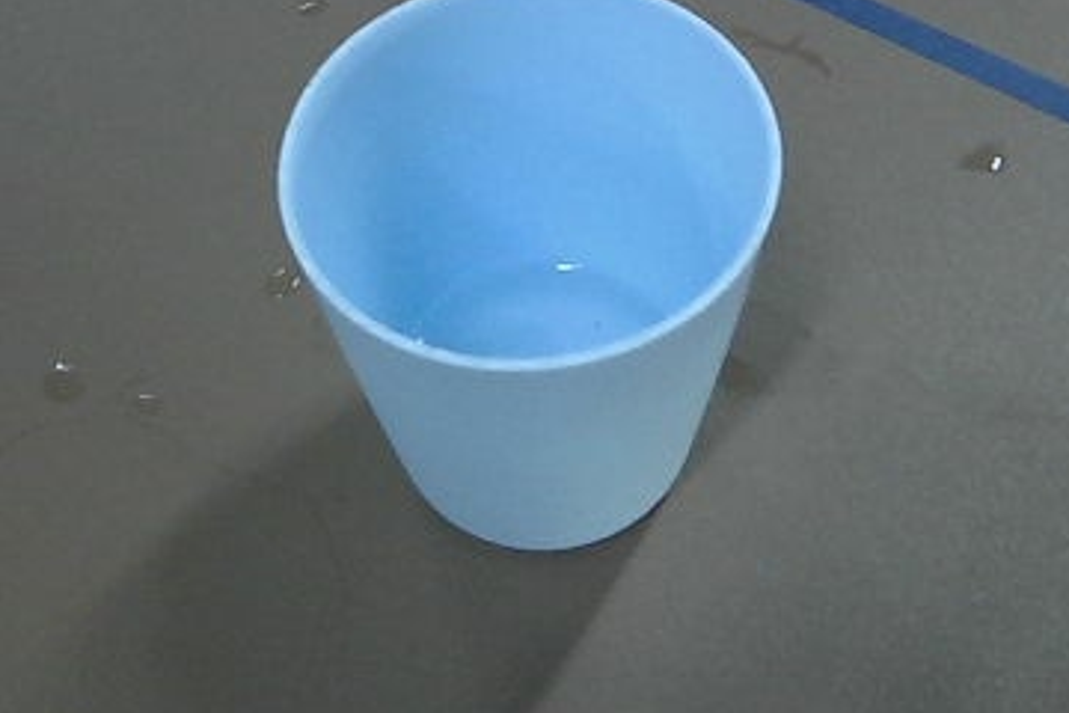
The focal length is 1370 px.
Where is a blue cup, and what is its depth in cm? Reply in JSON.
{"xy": [530, 179], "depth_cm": 25.6}
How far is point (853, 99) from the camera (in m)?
0.316
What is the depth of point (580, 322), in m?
0.272
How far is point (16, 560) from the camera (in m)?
0.255
